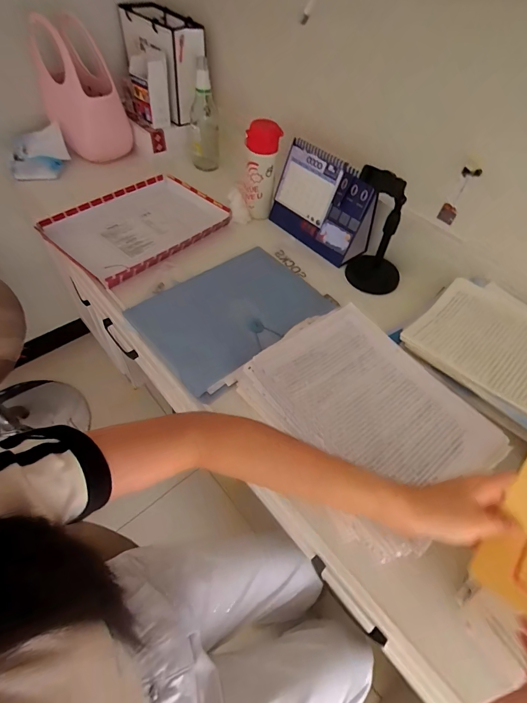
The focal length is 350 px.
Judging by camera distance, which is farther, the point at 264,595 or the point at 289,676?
the point at 264,595

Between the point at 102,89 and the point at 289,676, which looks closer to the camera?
the point at 289,676

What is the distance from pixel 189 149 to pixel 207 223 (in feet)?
0.955

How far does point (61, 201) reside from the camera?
36.12 inches

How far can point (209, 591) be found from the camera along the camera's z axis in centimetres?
56.2

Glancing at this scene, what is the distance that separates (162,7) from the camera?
0.843m

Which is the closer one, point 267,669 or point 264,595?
point 267,669

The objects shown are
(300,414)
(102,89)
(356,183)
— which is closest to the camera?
(300,414)

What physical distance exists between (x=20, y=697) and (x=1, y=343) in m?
0.845

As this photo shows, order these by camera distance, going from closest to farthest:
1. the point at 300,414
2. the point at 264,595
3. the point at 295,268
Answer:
the point at 300,414 → the point at 264,595 → the point at 295,268

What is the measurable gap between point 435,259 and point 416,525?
53.4cm

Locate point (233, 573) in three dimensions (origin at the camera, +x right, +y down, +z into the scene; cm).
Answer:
(-5.0, 37.0, 58.6)

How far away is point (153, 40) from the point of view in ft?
2.670

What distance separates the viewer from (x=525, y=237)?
0.566 m

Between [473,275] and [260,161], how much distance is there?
472 mm

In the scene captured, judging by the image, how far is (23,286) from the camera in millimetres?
1136

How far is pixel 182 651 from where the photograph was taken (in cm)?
46.4

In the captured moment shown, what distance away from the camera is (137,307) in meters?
0.642

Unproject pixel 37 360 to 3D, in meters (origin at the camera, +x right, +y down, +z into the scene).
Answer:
(-0.863, 0.036, 1.348)

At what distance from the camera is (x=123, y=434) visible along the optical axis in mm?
314

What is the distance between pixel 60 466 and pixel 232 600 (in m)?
0.457

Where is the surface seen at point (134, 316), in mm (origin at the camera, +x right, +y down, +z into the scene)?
(-232, -63, 634)

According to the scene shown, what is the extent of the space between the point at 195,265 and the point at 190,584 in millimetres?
579
